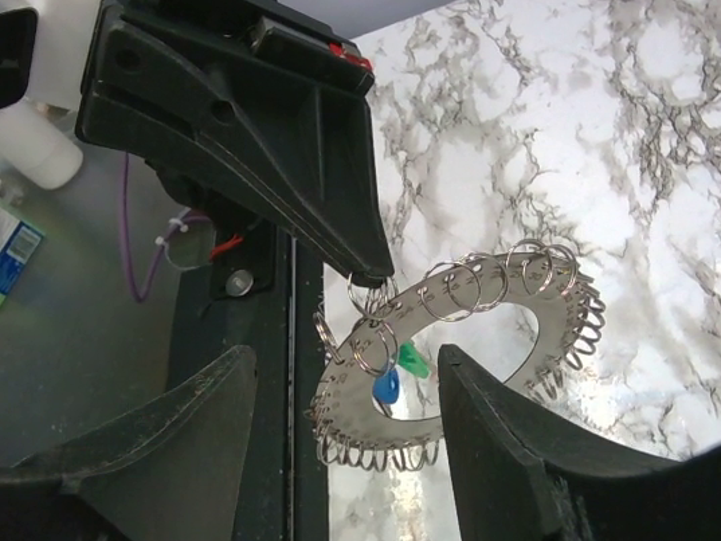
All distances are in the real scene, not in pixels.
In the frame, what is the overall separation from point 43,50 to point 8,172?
73.2cm

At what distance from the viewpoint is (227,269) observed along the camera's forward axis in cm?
53.7

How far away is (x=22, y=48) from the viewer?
18.4 cm

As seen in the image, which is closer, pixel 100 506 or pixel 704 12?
pixel 100 506

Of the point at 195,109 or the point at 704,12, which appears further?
the point at 704,12

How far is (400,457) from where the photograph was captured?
38.1 cm

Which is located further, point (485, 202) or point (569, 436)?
point (485, 202)

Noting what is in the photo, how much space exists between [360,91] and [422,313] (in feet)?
0.315

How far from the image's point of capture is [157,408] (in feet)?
0.322

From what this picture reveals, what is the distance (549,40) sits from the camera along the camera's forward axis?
553 mm

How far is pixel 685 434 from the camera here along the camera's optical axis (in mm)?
327

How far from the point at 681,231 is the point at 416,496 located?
0.920 feet

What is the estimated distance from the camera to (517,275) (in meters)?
0.206

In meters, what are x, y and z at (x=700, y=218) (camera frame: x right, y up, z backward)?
(0.260, 0.040, -0.398)

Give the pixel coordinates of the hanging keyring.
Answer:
(544, 312)

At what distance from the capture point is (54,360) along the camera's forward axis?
1.855 feet

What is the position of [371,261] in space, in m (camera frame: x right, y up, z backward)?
(0.004, 0.003, -0.191)

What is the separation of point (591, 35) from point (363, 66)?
42.6 centimetres
